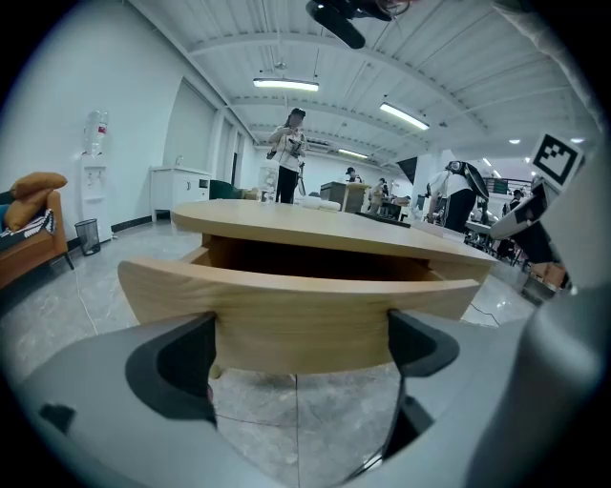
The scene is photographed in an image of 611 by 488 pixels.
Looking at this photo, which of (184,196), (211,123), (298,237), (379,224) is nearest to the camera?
(298,237)

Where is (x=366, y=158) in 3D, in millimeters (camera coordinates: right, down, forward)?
(2500, -3407, 5087)

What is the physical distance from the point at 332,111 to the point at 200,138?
3139 mm

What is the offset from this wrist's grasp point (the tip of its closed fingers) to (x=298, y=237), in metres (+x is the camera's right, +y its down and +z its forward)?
(-0.014, -0.058, 0.033)

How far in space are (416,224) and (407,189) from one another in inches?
267.41

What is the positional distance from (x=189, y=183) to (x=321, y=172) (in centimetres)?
460.3

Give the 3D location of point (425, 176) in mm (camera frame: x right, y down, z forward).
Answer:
(3725, -2037, 3439)

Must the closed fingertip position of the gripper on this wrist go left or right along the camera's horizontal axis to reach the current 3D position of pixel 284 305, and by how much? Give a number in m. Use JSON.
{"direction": "left", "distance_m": 0.023}

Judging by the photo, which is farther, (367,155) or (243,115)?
(367,155)

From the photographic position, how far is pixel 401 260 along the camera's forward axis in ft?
0.832

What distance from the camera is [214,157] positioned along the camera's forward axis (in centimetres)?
292.3

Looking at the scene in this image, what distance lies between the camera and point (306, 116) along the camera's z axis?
3.333 meters

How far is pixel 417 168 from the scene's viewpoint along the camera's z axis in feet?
12.118

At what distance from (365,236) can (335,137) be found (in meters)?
5.673

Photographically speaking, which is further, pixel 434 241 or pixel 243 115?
pixel 243 115

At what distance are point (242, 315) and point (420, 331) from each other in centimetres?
12.8

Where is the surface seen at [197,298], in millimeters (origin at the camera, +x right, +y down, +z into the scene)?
(-86, 45, 96)

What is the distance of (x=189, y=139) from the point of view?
2.092 meters

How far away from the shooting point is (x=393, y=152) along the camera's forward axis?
4371mm

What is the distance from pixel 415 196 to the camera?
3.853 meters

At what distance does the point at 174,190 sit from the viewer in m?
1.474

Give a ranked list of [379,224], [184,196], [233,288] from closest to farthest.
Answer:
[233,288], [379,224], [184,196]

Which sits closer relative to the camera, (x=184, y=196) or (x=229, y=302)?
(x=229, y=302)

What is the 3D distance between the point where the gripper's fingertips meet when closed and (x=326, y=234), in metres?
0.073

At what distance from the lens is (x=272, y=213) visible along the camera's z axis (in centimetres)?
25.1

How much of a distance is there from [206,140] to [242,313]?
426.3cm
